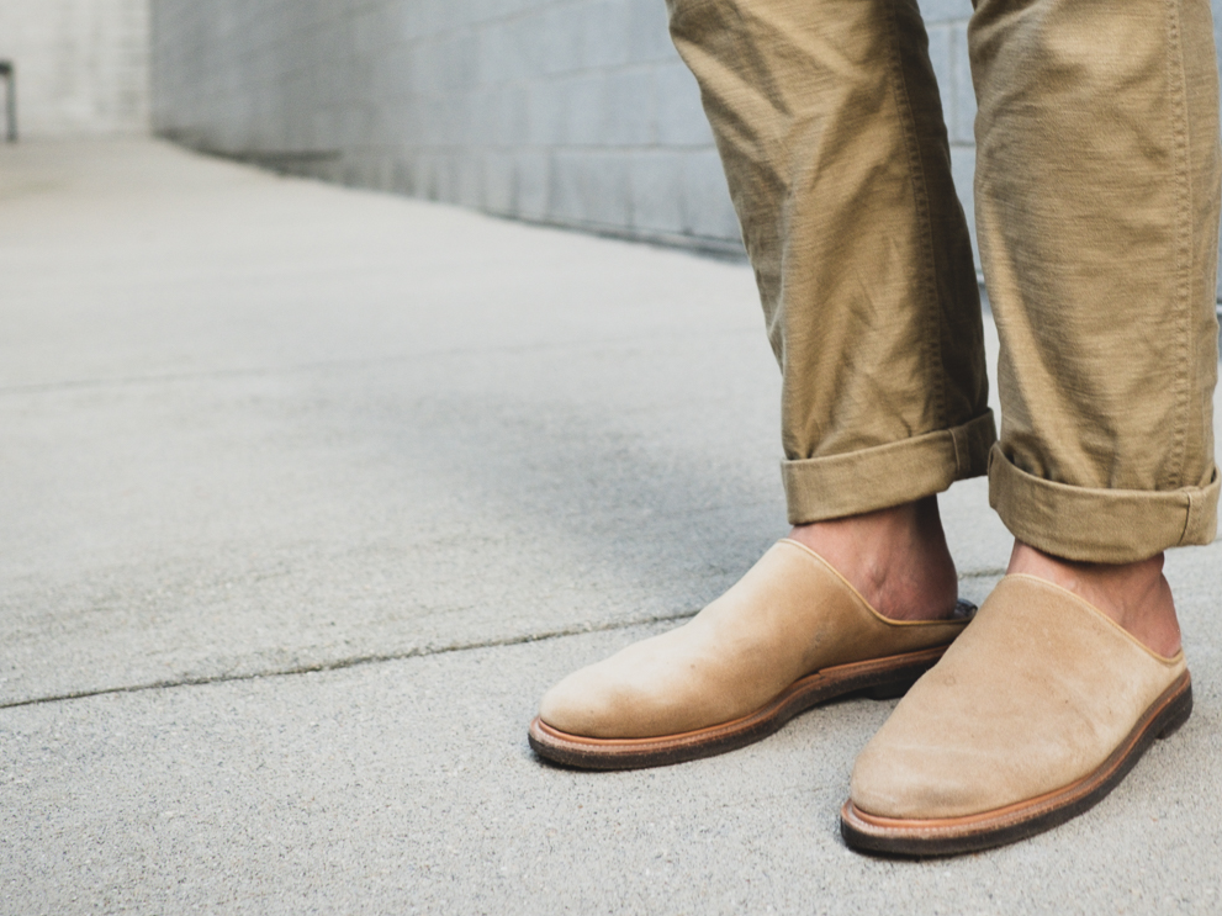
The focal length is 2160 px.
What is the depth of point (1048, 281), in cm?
112.5
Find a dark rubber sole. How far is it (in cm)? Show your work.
Pixel: (736, 729)
Edges: (540, 756), (942, 652)
Span in the image = √((942 − 540)² + (756 − 652)²) = 415 px
Physical span ≈ 23.2 cm
Depth = focal length × physical span ÷ span in the image = 2160 × 23.2 ÷ 415 = 120.8 cm
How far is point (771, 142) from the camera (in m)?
1.211
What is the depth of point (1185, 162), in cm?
110.7
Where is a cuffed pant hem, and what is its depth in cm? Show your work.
Pixel: (1101, 515)
Edges: (990, 504), (1216, 527)
Span in the image = √((1216 − 990)² + (527 − 504)²) = 227 px
Physical span ≈ 11.8 cm
Depth = focal length × physical span ÷ span in the image = 2160 × 11.8 ÷ 227 = 112.3 cm
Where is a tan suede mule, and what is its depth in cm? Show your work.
Pixel: (736, 670)
Edges: (529, 739), (969, 605)
Span in the image = √((969 − 529)² + (739 − 605)²) = 460 px
Physical span ≈ 25.6 cm
Depth = focal length × physical span ÷ span in the image = 2160 × 25.6 ÷ 460 = 120.2 cm
